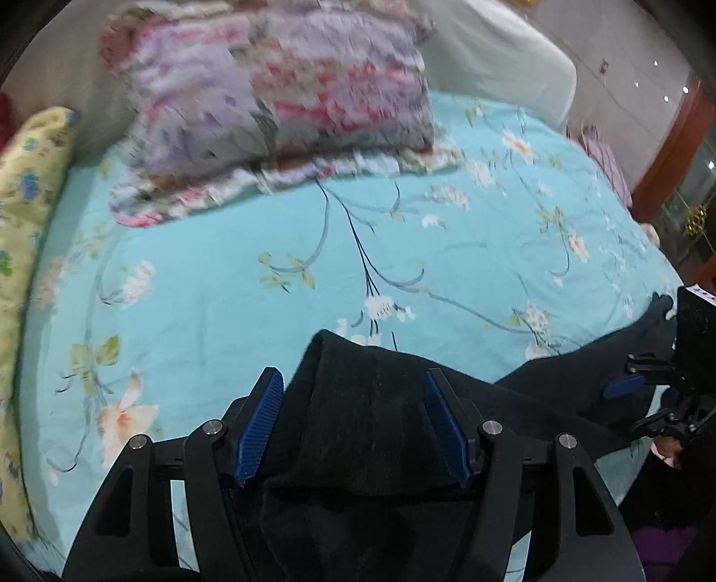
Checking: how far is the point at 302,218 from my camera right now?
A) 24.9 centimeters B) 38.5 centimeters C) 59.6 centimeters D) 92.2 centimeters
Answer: A) 24.9 centimeters
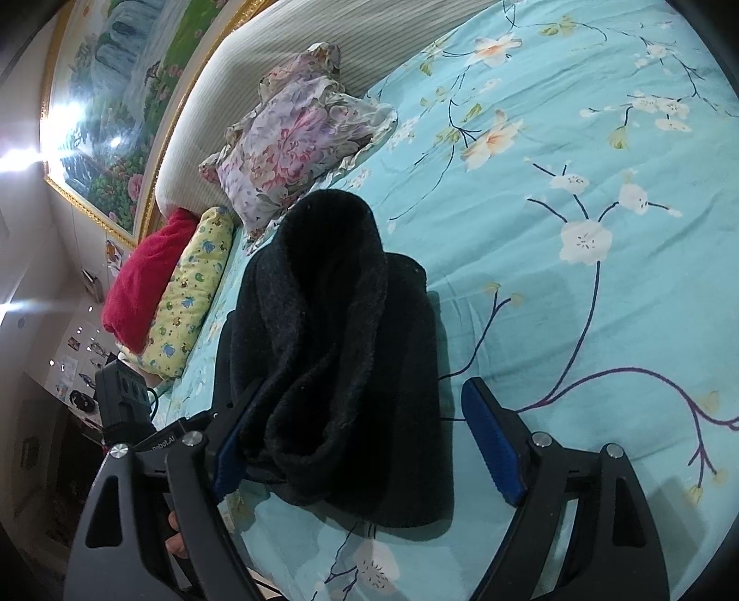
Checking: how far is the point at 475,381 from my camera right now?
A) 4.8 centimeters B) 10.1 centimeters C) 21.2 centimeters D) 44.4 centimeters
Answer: B) 10.1 centimeters
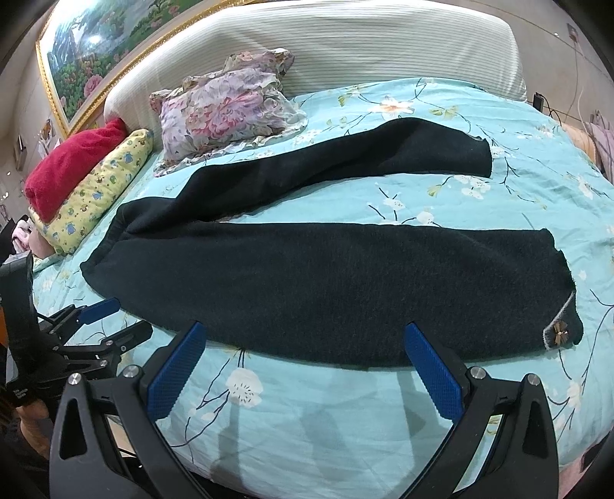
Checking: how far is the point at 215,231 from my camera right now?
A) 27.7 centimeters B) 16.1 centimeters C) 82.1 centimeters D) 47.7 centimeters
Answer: A) 27.7 centimeters
